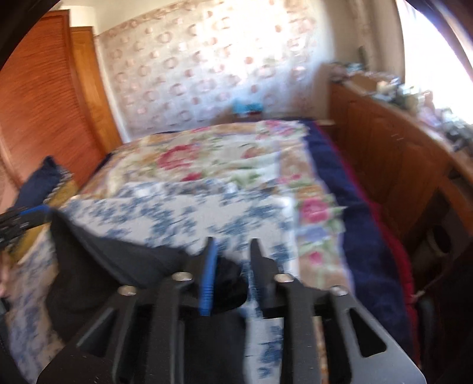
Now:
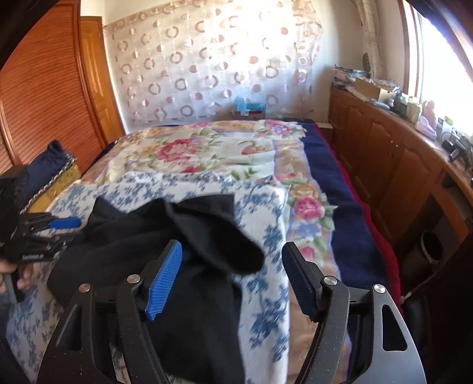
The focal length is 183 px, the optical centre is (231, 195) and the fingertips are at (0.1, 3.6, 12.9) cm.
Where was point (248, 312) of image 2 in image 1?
[256, 342]
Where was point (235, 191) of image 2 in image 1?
[237, 203]
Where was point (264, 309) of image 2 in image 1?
[272, 338]
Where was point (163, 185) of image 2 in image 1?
[162, 199]
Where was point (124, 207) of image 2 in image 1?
[121, 225]
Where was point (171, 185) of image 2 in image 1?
[170, 200]
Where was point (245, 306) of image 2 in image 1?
[253, 336]
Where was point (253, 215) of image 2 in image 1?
[259, 230]
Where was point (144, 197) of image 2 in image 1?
[141, 214]
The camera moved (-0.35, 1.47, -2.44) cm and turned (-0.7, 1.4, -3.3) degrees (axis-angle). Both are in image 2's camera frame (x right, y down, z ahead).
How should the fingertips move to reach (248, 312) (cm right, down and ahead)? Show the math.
Match in image 1: (256, 342)
Lens distortion: too large to triangulate
Depth: about 14.3 cm
Right of the camera: about 1.6 cm
Down from the camera: about 10.8 cm
From the fingertips = (right, down, depth) - fingertips = (1.6, 10.8, 14.3) - (0.1, 3.6, 12.9) = (1.5, 7.2, 1.4) cm
Would the fingertips close on that exact spot? no
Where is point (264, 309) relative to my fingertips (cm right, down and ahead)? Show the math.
Match in image 1: (272, 338)
Lens distortion: too large to triangulate
Depth: about 14.4 cm
Right of the camera: about 3.0 cm
Down from the camera: about 10.5 cm
From the fingertips = (right, down, depth) - fingertips = (3.0, 10.5, 14.4) - (0.1, 3.6, 12.9) = (2.9, 6.9, 1.5) cm
Would the fingertips close on that exact spot? no
